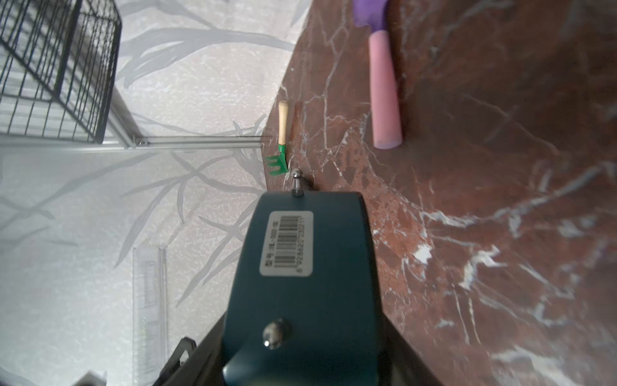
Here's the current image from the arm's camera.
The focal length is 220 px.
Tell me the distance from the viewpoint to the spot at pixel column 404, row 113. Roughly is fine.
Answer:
207 mm
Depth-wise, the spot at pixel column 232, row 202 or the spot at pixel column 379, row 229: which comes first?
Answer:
The spot at pixel column 379, row 229
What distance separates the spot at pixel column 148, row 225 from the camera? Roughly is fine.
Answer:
655 mm
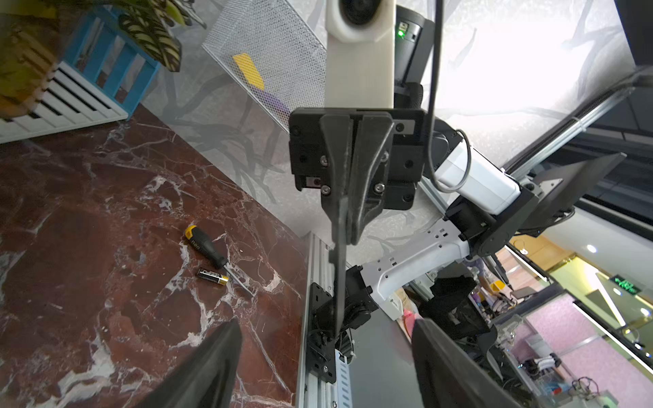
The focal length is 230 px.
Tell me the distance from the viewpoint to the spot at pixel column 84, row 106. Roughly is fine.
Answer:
396 mm
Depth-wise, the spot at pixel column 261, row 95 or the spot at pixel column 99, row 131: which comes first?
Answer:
The spot at pixel column 99, row 131
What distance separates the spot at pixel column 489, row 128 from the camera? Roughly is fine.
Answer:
655 mm
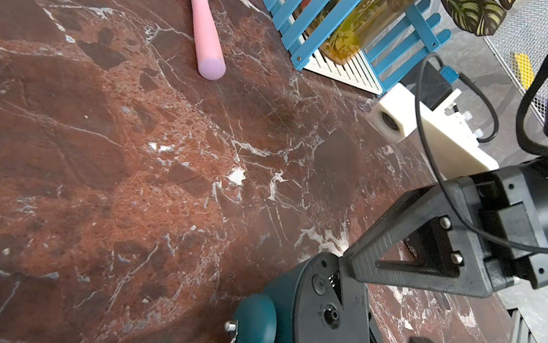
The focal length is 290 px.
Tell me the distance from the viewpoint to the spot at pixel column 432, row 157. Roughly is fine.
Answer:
190 mm
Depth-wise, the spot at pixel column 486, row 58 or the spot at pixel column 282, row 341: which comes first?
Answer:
The spot at pixel column 282, row 341
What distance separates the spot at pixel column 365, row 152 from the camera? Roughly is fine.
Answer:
460 mm
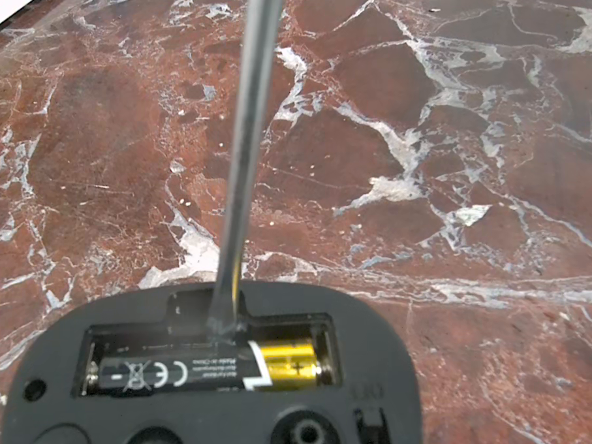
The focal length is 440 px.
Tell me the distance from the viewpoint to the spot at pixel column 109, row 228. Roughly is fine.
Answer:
192 mm
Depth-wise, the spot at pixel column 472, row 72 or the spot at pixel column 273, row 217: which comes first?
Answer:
The spot at pixel column 273, row 217
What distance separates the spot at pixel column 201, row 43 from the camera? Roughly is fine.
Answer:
323 mm
